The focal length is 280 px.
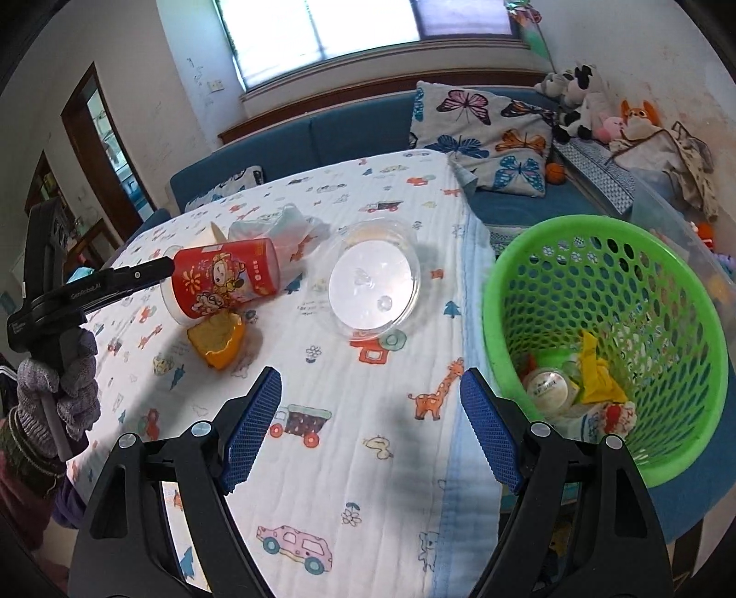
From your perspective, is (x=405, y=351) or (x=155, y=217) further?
(x=155, y=217)

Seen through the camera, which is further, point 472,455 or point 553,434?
point 472,455

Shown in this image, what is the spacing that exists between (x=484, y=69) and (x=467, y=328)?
1.710 meters

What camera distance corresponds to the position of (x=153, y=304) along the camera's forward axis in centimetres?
35.2

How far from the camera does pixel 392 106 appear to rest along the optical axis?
40.21 inches

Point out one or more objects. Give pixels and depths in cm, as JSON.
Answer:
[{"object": "lid", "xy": [375, 289], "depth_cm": 22.2}, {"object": "green basket", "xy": [501, 294], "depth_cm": 21.1}]

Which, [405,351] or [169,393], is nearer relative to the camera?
[405,351]

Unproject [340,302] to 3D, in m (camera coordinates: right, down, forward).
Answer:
(-0.025, 0.005, 0.235)

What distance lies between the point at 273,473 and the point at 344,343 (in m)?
0.114

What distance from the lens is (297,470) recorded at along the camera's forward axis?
155 mm

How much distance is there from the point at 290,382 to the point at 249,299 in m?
0.109

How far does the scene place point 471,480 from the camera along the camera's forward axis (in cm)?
12.7

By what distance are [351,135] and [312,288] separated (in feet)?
3.662

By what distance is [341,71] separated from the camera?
56.31 inches

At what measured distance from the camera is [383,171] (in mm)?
456

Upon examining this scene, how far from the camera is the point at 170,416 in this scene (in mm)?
201

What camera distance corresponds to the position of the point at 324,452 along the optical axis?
0.527 feet

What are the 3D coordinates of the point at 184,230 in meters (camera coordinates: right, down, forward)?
(-0.435, -0.154, 0.545)
